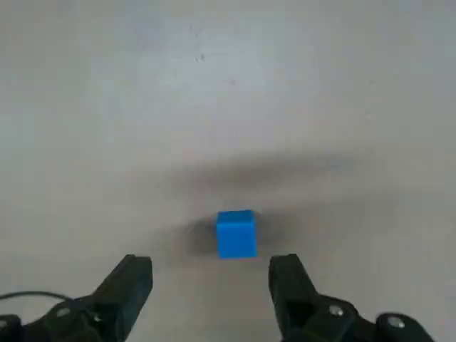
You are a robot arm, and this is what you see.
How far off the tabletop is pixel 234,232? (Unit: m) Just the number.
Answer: 0.036
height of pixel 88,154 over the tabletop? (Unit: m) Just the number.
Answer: 0.000
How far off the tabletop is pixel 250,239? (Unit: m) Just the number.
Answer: 0.036
